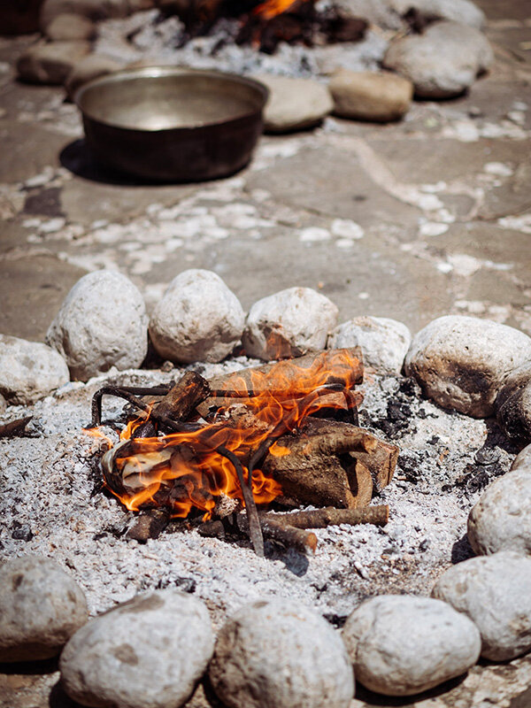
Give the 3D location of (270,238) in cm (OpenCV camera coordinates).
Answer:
(4, -89, 505)

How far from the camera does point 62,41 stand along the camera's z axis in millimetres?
8250

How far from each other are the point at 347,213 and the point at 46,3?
6063 millimetres

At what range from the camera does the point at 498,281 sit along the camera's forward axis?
4418 millimetres

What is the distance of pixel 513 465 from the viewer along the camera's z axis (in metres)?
2.74

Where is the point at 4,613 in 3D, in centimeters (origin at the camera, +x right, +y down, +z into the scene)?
(-83, 83, 209)

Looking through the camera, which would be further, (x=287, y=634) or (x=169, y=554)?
(x=169, y=554)

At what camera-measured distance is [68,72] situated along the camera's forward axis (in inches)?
305

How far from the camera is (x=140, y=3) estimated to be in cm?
889

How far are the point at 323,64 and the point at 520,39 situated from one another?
10.2 feet

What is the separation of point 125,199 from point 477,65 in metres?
4.53

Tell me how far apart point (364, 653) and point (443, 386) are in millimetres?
1558

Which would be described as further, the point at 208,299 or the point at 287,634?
the point at 208,299

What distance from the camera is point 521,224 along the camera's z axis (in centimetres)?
507

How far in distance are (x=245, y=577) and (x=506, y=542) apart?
0.95 meters

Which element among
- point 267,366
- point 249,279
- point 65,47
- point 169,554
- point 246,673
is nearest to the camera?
point 246,673

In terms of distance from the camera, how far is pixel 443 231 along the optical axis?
504cm

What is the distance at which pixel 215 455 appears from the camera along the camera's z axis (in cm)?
265

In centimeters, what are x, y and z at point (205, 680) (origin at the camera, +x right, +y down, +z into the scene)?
(-19, 106, 213)

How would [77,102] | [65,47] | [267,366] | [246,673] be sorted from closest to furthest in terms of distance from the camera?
1. [246,673]
2. [267,366]
3. [77,102]
4. [65,47]

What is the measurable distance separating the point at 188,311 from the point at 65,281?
1554 millimetres

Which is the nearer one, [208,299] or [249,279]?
[208,299]

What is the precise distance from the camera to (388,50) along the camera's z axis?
24.6 ft
